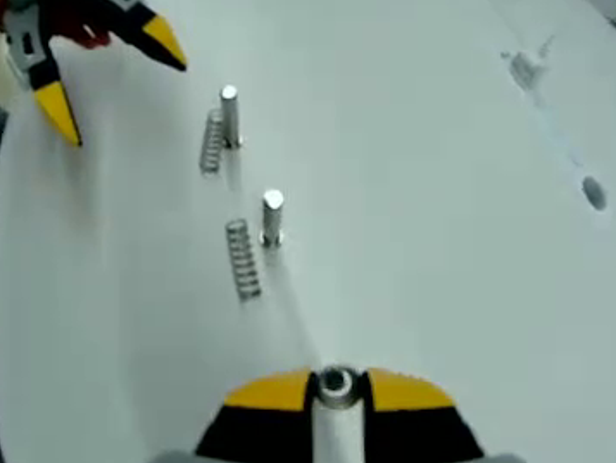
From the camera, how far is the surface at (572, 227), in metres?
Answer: 0.287 m
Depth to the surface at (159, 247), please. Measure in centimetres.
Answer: 24.0 cm
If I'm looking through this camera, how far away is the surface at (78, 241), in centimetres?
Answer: 23.3 cm
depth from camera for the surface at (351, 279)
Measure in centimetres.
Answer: 24.7 cm
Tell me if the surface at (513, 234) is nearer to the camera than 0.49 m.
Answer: Yes
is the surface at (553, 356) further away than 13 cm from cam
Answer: Yes
